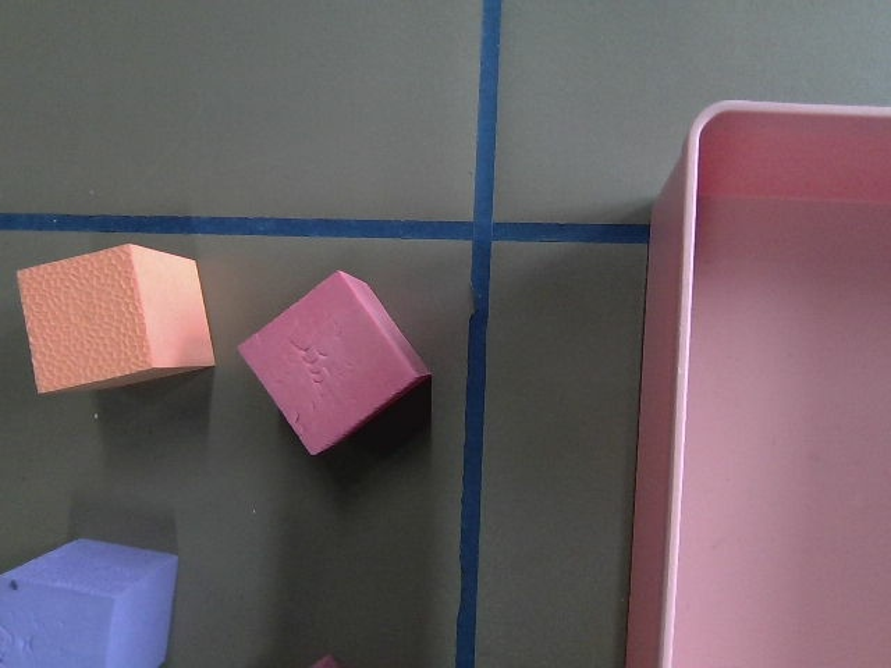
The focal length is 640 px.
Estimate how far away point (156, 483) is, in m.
0.361
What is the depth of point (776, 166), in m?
0.288
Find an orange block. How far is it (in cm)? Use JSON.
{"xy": [116, 316], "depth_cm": 30.1}
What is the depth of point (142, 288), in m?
0.303
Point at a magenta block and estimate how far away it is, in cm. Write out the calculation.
Pixel: (332, 361)
Edges: (293, 305), (372, 416)
Apparent span = √((372 − 293)² + (416 − 305)²) = 136 px
Actual span ≈ 6.3 cm
Distance = focal length × actual span ÷ apparent span = 640 × 6.3 ÷ 136 = 29.6 cm
